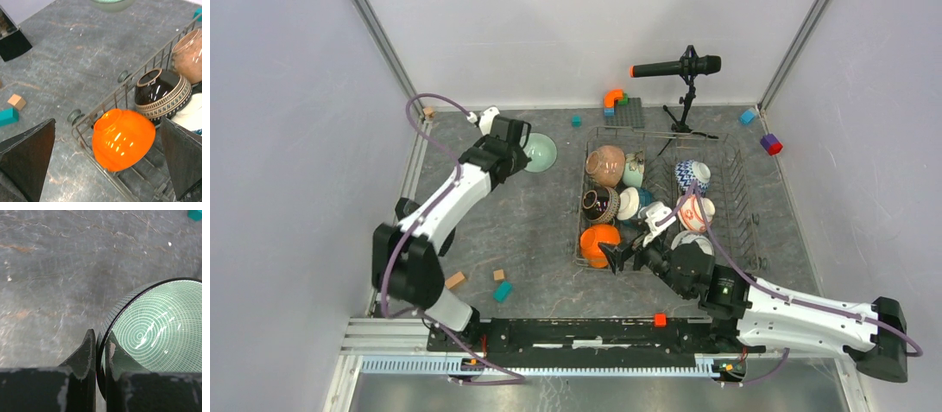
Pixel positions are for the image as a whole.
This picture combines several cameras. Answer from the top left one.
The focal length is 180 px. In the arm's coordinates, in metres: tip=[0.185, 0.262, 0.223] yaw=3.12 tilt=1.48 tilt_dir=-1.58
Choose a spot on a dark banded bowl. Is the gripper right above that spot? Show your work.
Dark banded bowl: pixel (161, 94)
Spot straight below the gripper: (118, 166)
Error right in the picture ≈ 0.075 m
Error up in the picture ≈ 0.109 m
Picture right, in the arm's axes = (cos(yaw), sin(yaw)) = (cos(3.12), sin(3.12)) = (-1.000, 0.022)
Picture up, in the arm's axes = (-sin(yaw), cos(yaw)) = (-0.022, -1.000)
Move = error right * picture right + error up * picture up = 0.075 * (-1.000, 0.022) + 0.109 * (-0.022, -1.000) = (-0.077, -0.107) m
Target = tip + move = (0.185, 0.262) + (-0.077, -0.107) = (0.108, 0.155) m
Length of the move = sqrt((-0.077)^2 + (-0.107)^2) = 0.132 m
Lined up (within 0.02 m)? 0.132 >= 0.02, so no
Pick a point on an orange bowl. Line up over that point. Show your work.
Orange bowl: pixel (123, 138)
Spot straight below the gripper: (118, 166)
Error right in the picture ≈ 0.008 m
Error up in the picture ≈ 0.034 m
Picture right, in the arm's axes = (cos(yaw), sin(yaw)) = (cos(3.12), sin(3.12)) = (-1.000, 0.022)
Picture up, in the arm's axes = (-sin(yaw), cos(yaw)) = (-0.022, -1.000)
Move = error right * picture right + error up * picture up = 0.008 * (-1.000, 0.022) + 0.034 * (-0.022, -1.000) = (-0.009, -0.034) m
Target = tip + move = (0.185, 0.262) + (-0.009, -0.034) = (0.176, 0.228) m
Length of the move = sqrt((-0.009)^2 + (-0.034)^2) = 0.035 m
Lined up to begin with (within 0.02 m)? 0.035 >= 0.02, so no
